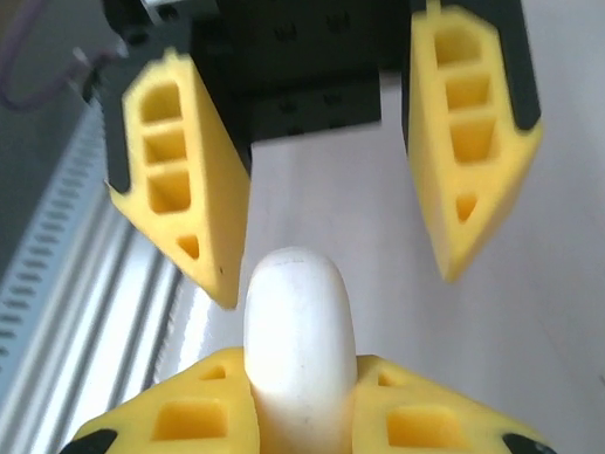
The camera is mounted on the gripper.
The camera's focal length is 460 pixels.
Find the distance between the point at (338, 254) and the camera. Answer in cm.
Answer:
33.7cm
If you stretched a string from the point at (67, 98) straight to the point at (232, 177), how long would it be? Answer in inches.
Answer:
15.2in
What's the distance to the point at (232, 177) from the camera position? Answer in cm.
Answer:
13.4cm
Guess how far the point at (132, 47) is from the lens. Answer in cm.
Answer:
12.2cm
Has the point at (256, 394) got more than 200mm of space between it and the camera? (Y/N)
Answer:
N
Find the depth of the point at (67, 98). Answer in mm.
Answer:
438mm
